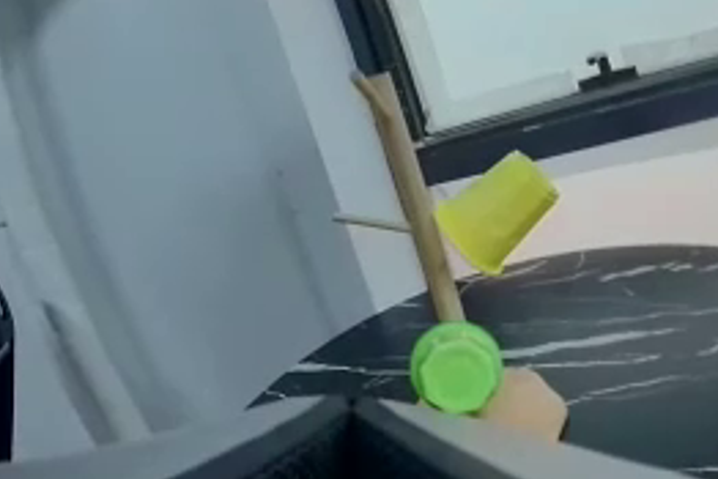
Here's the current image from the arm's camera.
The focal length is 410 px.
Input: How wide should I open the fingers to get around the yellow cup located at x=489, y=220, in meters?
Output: I'd put it at 0.056 meters.
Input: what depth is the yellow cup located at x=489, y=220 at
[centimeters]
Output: Close to 29.6 centimeters.
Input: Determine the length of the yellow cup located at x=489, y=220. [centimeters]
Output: I'd guess 8.5 centimeters.
